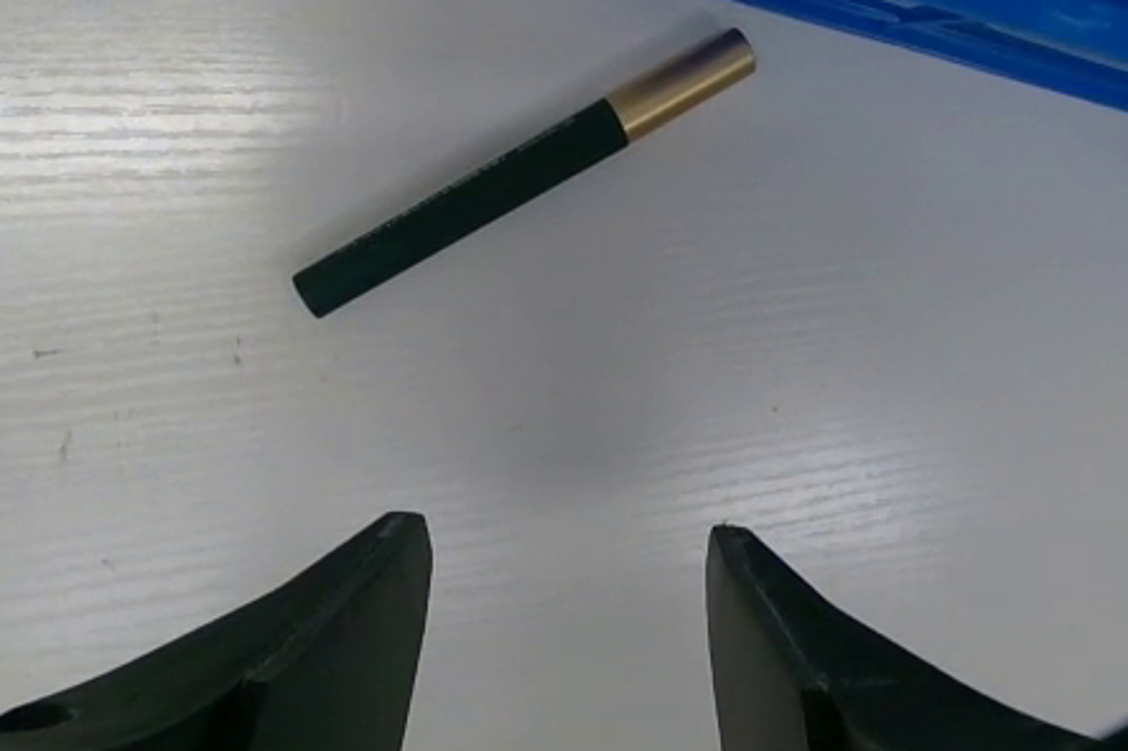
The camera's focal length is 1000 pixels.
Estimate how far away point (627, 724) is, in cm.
32.8
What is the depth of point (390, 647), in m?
0.129
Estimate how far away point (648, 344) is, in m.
0.287
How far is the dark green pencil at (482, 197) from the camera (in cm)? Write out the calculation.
True span ~ 13.1 cm
Edges: (303, 300), (747, 46)
Apparent span = sqrt((747 - 303)**2 + (300 - 46)**2) = 512 px
Depth = focal length * true span / apparent span = 1000 * 13.1 / 512 = 25.6 cm
